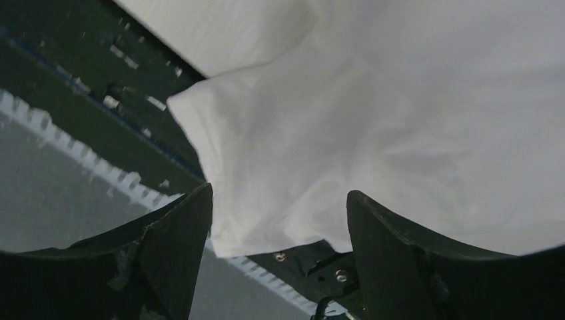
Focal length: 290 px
Toward which side of the image, left or right, must the cloth at column 405, row 110 move to be horizontally centred? Format: JSON
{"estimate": "left"}

Can you tell me which way the gripper should slide sideways to avoid the white toothed strip at column 32, row 118? Format: JSON
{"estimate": "right"}

Does forward motion of 3 cm put the gripper's fingertips on the far side of the point level with the cloth at column 405, row 110? Format: JSON
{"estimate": false}

